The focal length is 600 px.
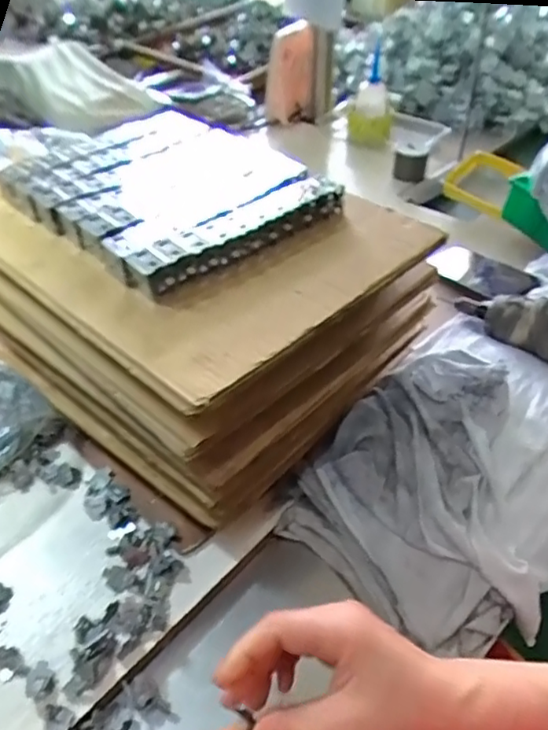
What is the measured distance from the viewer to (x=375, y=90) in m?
1.118

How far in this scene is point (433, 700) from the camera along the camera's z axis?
0.325 meters

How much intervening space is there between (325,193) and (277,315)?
0.159 metres

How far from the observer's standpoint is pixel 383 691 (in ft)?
1.065

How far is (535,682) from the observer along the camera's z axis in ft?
1.140

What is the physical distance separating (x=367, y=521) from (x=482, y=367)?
18.8 centimetres

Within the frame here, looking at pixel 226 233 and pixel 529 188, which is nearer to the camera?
pixel 226 233

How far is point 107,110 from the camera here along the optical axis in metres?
1.288

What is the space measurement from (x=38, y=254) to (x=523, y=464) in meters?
0.478

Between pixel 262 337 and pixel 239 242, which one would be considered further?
pixel 239 242

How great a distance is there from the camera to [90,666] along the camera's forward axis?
452 mm

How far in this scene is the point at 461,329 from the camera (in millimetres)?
700

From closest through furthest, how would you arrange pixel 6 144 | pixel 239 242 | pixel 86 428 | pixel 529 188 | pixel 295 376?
pixel 295 376 → pixel 239 242 → pixel 86 428 → pixel 529 188 → pixel 6 144

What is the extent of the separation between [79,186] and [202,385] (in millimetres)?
283

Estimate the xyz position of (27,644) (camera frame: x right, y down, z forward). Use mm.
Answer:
(-200, 226, 480)

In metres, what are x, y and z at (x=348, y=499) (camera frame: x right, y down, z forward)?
(0.068, 0.122, 0.546)

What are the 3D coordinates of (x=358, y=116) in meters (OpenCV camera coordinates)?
(0.163, -0.482, 1.164)

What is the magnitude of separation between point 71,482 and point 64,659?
0.169 metres

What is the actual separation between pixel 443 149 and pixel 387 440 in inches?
33.66

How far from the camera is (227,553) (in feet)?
1.750

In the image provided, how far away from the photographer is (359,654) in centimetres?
32.9

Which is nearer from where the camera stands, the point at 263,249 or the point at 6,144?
the point at 263,249

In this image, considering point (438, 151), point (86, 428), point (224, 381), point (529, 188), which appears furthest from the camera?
point (438, 151)
